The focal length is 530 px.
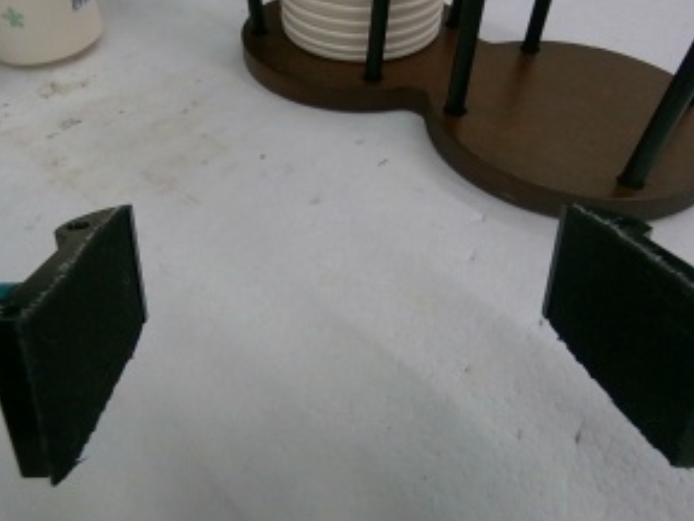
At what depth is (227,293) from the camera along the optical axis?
15.0cm

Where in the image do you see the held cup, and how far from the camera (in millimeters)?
(39,18), 216 millimeters

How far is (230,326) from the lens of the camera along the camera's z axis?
142 millimetres

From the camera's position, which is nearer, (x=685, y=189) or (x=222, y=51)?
(x=685, y=189)

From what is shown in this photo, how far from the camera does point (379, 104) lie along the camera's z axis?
21.4 centimetres

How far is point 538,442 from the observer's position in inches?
4.93

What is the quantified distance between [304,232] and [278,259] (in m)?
0.01

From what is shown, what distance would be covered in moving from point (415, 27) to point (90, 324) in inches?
7.41

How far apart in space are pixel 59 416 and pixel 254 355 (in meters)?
0.07

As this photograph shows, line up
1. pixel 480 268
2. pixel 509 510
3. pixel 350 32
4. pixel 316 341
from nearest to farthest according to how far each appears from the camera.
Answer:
pixel 509 510 < pixel 316 341 < pixel 480 268 < pixel 350 32

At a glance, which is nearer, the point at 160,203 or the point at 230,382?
the point at 230,382

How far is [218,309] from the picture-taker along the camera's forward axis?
14.6 cm

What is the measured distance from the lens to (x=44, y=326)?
6.5cm

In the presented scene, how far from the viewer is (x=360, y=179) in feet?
0.61

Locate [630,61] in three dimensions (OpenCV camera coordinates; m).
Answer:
(0.118, -0.083, 0.228)

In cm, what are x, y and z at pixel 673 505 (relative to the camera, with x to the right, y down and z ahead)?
(7.0, 5.2, 11.8)

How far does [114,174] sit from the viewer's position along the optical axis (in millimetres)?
184

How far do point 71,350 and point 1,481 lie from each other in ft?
0.21
